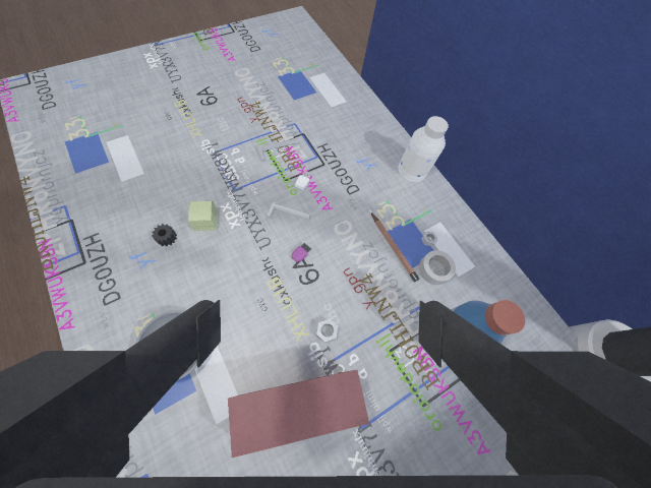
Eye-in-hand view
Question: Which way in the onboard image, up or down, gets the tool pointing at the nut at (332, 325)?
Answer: Down

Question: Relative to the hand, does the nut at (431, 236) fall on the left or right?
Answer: Right

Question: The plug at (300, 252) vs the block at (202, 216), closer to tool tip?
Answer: The plug

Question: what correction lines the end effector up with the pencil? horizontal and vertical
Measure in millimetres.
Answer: Right 111 millimetres and up 14 millimetres

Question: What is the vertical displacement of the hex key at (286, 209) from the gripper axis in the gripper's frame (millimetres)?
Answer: Up 72 millimetres

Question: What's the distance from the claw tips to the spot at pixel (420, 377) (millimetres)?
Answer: 290 millimetres

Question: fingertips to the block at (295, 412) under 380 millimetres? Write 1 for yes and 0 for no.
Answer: 1

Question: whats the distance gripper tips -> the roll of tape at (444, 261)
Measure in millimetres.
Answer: 338 millimetres

